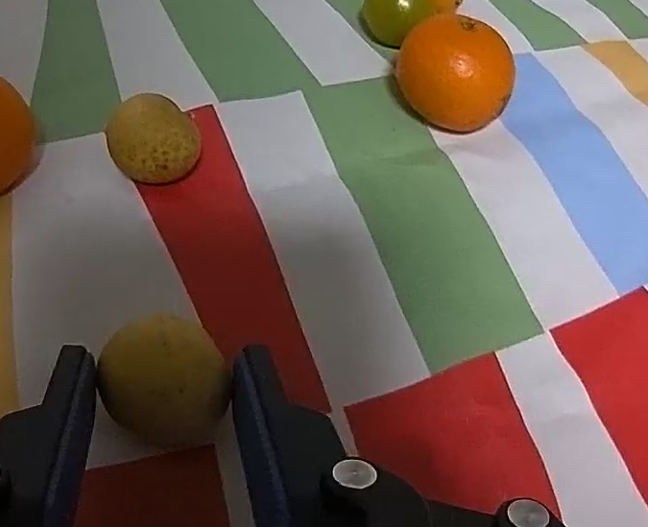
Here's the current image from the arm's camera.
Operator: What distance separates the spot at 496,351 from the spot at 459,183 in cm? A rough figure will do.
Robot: 6 centimetres.
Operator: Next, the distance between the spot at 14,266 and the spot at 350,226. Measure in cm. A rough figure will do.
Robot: 9 centimetres.
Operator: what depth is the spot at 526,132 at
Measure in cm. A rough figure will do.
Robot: 20 centimetres.
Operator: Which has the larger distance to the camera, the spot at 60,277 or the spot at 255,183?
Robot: The spot at 255,183.
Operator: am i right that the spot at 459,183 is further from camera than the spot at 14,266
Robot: Yes.
